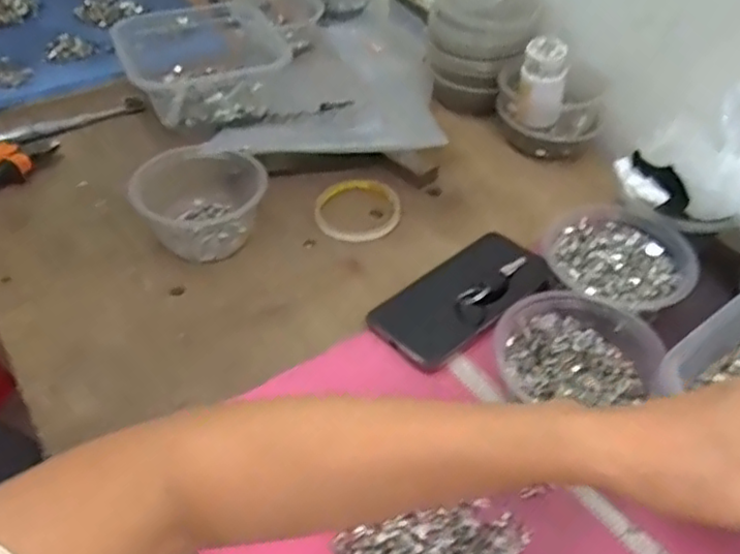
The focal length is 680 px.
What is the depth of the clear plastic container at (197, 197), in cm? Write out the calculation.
Edges: (127, 191), (266, 191)
Physical size ~ 12.7 cm
Size in pixels = 266 - 127 = 139 px
Distance = focal length * physical size / size in pixels = 680 * 12.7 / 139 = 62.1 cm
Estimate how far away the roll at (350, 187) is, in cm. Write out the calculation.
Edges: (313, 211), (401, 210)
Physical size ~ 8.6 cm
Size in pixels = sqrt((401 - 313)**2 + (211 - 210)**2) = 88 px
Distance = focal length * physical size / size in pixels = 680 * 8.6 / 88 = 66.5 cm
